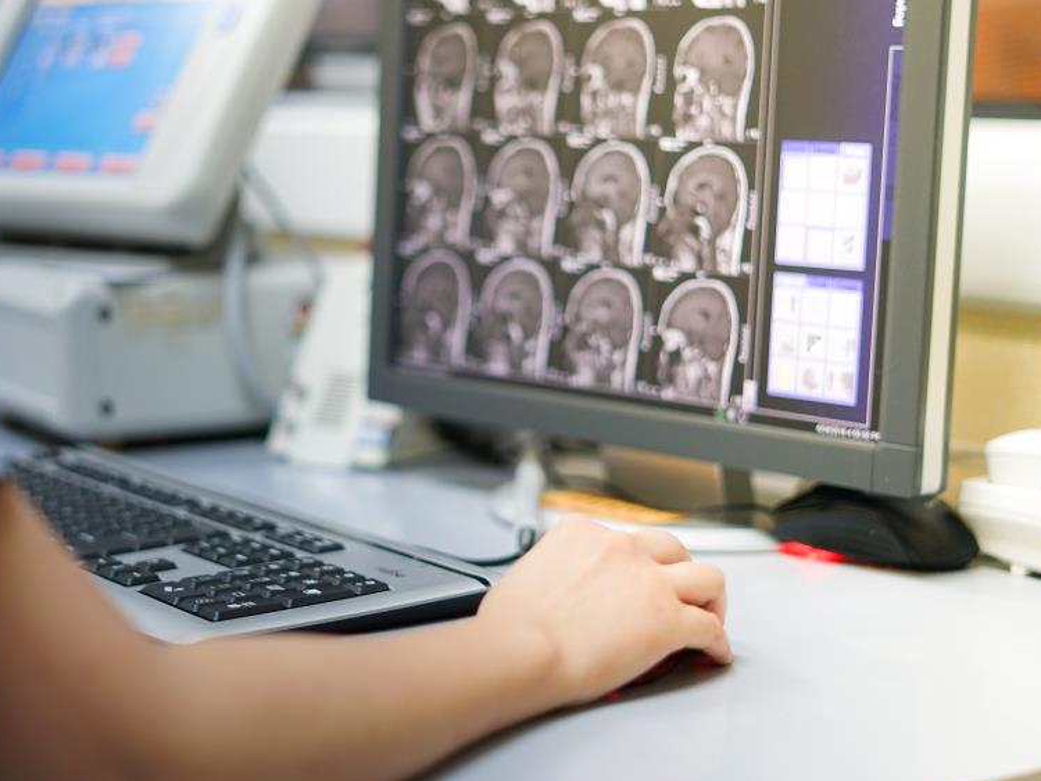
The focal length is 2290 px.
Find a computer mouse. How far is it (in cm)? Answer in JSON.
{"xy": [877, 529], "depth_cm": 139.1}
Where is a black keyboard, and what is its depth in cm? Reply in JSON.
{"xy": [196, 538], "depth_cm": 135.6}
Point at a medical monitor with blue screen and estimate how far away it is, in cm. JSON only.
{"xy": [89, 78], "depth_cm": 181.2}
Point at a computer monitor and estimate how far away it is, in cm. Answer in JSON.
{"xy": [120, 90], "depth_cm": 177.4}
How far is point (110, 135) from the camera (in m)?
1.76
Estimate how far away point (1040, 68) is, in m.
1.70
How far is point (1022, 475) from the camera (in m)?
1.39
